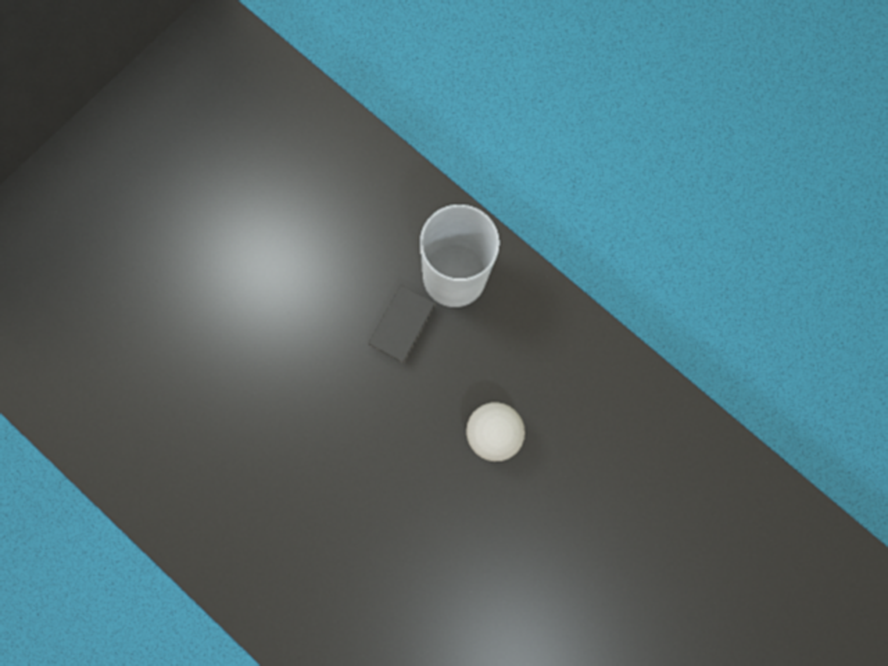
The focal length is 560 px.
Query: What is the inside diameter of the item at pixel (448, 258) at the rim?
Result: 0.078 m.
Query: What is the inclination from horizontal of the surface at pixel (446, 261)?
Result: 0 degrees.
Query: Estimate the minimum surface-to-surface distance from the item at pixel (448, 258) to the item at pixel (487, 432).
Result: 0.127 m.
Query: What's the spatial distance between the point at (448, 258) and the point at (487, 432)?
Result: 0.228 m.
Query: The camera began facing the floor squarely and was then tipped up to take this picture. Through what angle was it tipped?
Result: 8 degrees.
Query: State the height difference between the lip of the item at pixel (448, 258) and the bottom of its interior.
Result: 0.137 m.
